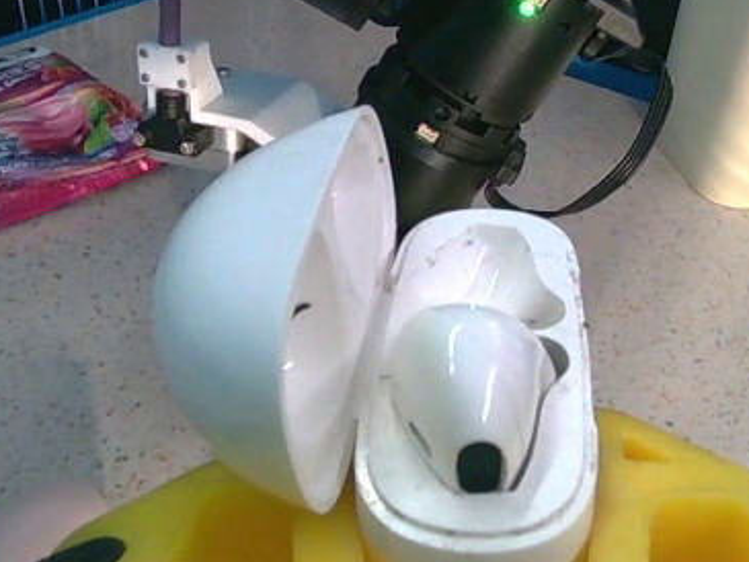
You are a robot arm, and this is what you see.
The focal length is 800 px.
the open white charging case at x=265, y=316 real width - 4.2cm
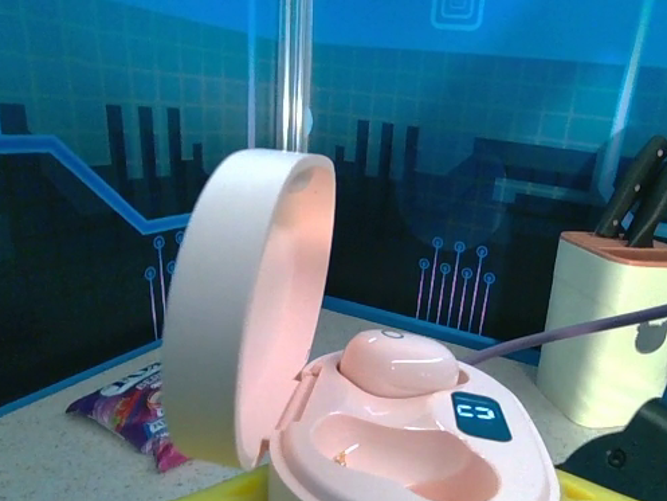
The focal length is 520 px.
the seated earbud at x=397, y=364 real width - 1.1cm
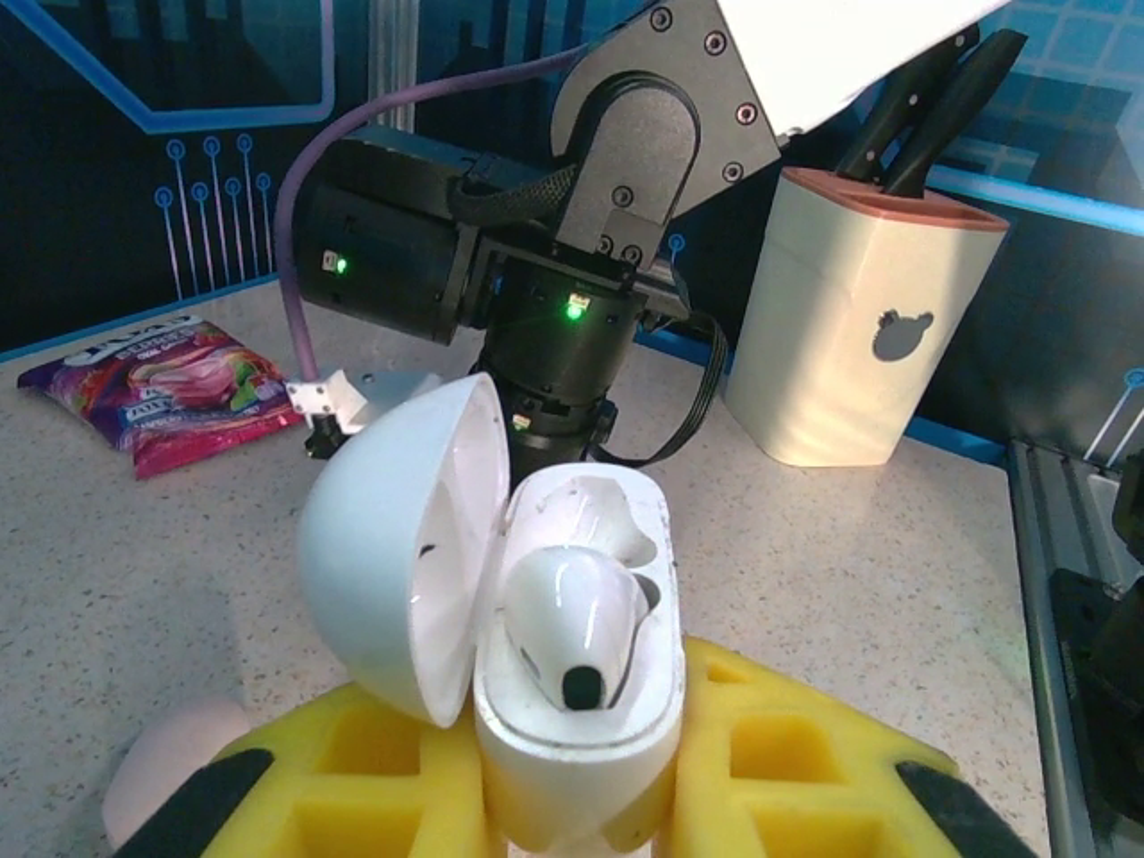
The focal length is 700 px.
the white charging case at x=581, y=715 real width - 4.2cm
